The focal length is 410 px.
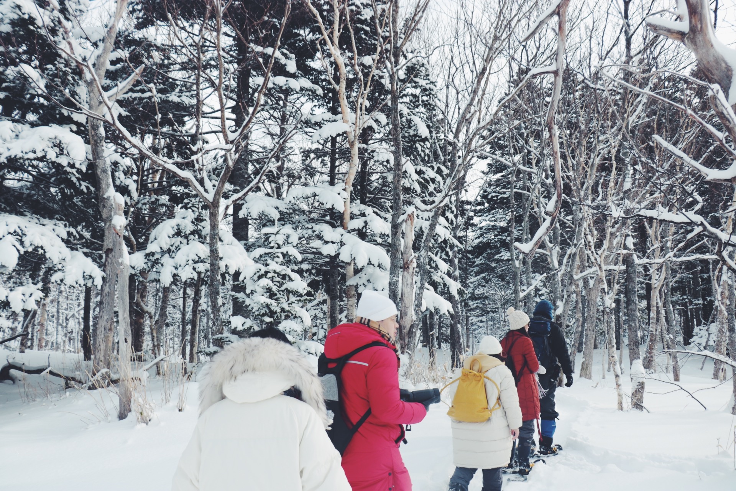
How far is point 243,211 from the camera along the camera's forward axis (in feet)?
36.8

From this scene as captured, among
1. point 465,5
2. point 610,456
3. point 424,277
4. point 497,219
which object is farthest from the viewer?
point 497,219

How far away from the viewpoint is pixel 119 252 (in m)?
5.77

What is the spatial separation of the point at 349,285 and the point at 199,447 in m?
10.0

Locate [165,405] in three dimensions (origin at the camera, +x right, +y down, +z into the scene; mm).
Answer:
(-2717, 2146, 5488)

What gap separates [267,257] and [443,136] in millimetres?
6083

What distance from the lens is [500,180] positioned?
16.8 m

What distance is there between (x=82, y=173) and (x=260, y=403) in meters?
11.5

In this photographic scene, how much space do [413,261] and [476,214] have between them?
15475 mm

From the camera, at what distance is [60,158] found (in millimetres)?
8945

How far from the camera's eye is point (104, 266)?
9.02 meters

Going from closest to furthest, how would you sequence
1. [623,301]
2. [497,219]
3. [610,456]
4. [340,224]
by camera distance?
1. [610,456]
2. [340,224]
3. [497,219]
4. [623,301]

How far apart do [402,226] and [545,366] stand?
353 centimetres

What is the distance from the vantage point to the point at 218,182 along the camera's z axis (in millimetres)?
6500

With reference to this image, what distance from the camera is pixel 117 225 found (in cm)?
568

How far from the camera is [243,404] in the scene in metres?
1.58

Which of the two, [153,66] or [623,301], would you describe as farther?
[623,301]

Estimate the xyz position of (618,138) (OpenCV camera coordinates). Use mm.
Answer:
(3464, -1479, 5668)

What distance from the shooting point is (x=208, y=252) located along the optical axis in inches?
461

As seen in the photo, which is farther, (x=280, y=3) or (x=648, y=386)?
(x=648, y=386)

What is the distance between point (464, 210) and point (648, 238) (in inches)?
315

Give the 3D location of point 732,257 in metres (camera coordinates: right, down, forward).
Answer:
(7.69, 0.25, 8.62)

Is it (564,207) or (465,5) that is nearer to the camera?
(465,5)
